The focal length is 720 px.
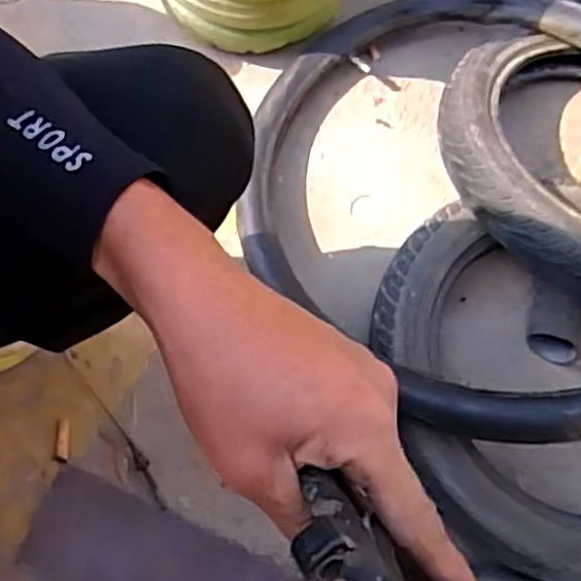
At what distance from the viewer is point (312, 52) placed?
2.541ft

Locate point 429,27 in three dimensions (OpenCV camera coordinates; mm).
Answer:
(156, -301, 805)

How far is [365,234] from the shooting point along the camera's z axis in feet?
2.497

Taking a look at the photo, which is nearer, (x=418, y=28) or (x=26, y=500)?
(x=26, y=500)

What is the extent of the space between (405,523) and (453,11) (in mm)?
654

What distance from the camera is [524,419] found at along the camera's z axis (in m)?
0.610

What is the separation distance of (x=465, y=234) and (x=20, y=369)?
43.9cm

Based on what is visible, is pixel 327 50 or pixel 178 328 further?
pixel 327 50

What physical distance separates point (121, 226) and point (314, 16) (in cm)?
54.2

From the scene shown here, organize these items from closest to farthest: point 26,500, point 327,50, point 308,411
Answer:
point 308,411
point 26,500
point 327,50

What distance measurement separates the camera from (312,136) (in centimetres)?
78.6

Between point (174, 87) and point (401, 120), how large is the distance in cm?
45.5

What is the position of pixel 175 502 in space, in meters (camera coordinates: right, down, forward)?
(-0.108, 0.188, 0.677)

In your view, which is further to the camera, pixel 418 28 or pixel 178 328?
pixel 418 28

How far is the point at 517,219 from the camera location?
651mm

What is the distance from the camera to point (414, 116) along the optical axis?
807 mm

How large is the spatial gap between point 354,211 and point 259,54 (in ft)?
0.686

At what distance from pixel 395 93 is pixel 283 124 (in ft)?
0.467

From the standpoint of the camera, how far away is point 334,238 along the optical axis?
75.7 centimetres

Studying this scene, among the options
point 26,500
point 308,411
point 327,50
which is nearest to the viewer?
point 308,411

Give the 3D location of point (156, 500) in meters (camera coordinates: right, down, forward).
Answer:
(-0.125, 0.185, 0.670)

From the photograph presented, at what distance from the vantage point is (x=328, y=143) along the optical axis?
785mm

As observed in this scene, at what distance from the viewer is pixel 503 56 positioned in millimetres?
752
